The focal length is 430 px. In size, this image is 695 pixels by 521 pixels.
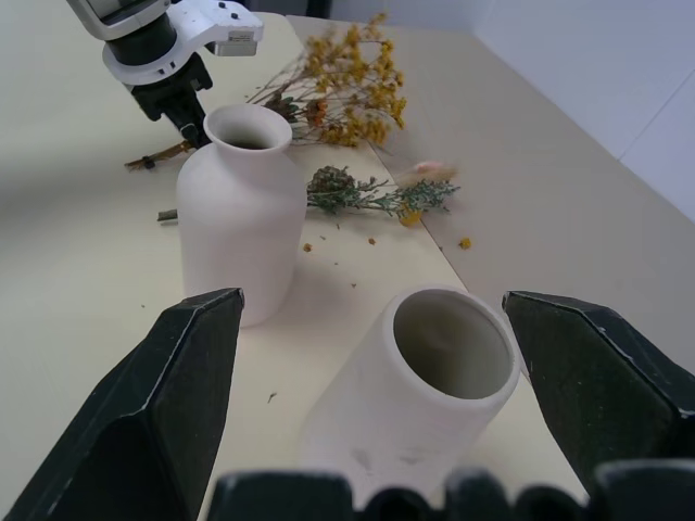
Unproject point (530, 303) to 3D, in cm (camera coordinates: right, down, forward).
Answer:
(4.1, 0.9, 9.4)

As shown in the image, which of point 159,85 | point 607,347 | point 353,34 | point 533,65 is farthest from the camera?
point 533,65

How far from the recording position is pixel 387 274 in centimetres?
36.3

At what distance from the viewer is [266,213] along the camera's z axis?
0.231m

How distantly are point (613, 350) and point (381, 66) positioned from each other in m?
0.443

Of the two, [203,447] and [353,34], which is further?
[353,34]

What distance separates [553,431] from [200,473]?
66 millimetres

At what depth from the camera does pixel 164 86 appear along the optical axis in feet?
1.003

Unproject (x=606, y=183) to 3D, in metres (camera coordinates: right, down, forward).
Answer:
(0.366, -0.107, 0.588)

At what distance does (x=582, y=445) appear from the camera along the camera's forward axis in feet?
0.242

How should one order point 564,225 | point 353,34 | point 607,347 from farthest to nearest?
point 564,225, point 353,34, point 607,347

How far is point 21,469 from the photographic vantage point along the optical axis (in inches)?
8.04

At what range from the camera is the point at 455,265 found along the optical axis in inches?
15.51

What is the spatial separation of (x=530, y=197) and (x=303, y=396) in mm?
383

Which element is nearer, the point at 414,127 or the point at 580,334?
the point at 580,334

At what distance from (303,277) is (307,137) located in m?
0.202

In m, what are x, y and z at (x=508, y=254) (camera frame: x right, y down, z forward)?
(0.165, -0.006, 0.425)

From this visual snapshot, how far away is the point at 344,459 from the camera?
0.653 ft

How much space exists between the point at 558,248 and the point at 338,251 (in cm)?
25.1

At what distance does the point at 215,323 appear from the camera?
82 millimetres

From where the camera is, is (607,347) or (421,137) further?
(421,137)

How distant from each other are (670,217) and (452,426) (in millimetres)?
581

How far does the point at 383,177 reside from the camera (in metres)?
0.459
